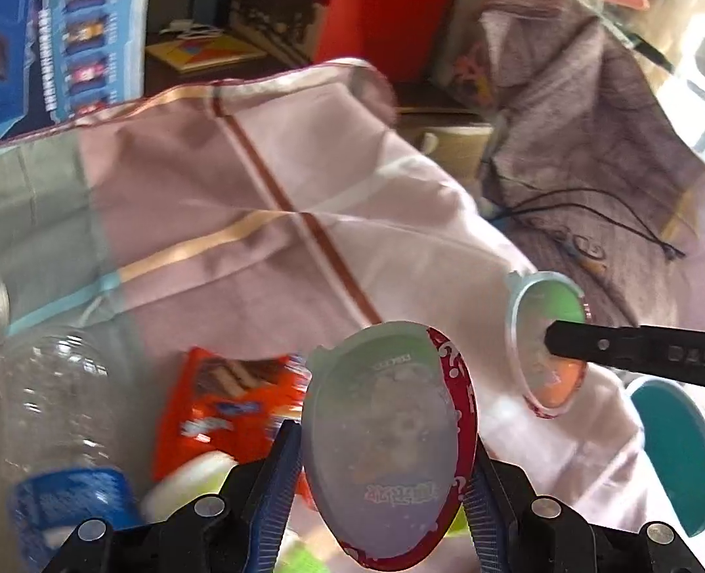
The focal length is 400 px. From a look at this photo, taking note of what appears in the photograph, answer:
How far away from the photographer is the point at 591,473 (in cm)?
21.1

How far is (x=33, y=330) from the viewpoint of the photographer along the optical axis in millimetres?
202

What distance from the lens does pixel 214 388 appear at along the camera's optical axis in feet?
0.602

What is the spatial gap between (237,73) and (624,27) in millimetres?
709

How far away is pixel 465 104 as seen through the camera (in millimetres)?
581

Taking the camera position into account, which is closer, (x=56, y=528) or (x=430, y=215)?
(x=56, y=528)

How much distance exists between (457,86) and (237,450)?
604mm

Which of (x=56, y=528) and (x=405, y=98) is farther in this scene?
(x=405, y=98)

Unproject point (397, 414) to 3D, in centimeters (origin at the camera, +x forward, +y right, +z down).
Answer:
(10.7, 1.2, 3.5)

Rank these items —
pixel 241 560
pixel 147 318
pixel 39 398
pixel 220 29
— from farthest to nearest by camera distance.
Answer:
pixel 220 29
pixel 147 318
pixel 39 398
pixel 241 560

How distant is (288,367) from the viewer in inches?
7.83

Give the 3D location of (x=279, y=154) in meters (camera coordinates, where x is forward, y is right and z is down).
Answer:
(0.333, -0.064, -0.115)

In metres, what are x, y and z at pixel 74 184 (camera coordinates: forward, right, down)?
(0.291, -0.248, -0.098)

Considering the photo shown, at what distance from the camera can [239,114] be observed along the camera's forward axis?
0.343 meters

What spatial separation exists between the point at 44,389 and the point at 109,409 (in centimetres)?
4.8

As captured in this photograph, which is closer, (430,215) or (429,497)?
(429,497)

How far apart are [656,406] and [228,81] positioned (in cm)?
65.5

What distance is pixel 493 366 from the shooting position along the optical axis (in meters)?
0.266

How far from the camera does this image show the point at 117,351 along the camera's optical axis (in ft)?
0.698

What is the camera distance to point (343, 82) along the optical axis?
392 mm

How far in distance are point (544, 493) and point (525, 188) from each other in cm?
41.9

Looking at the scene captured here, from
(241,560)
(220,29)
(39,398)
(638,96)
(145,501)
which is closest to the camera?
(241,560)

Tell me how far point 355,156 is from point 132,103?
0.220 m
